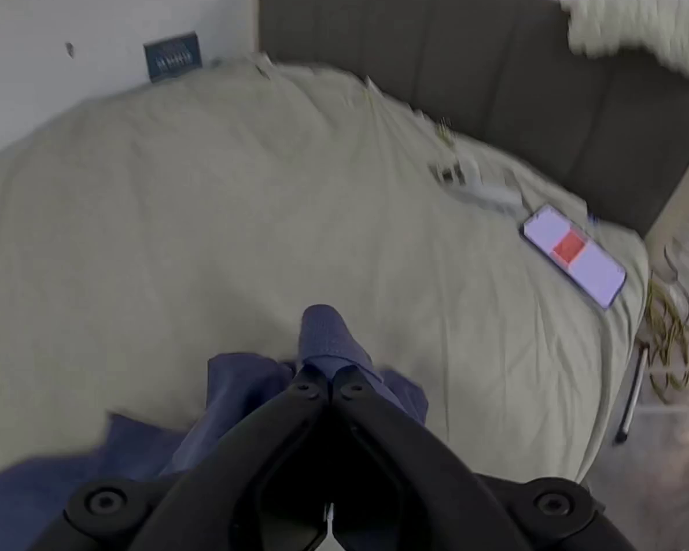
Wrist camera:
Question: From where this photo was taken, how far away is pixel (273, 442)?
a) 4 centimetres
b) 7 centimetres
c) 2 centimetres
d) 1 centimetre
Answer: b

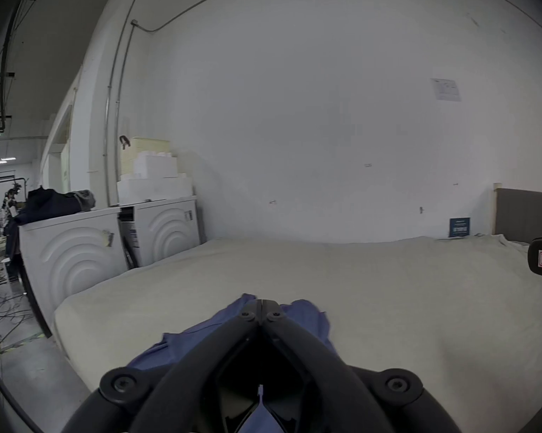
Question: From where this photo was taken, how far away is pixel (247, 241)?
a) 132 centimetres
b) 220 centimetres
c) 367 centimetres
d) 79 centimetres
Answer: a

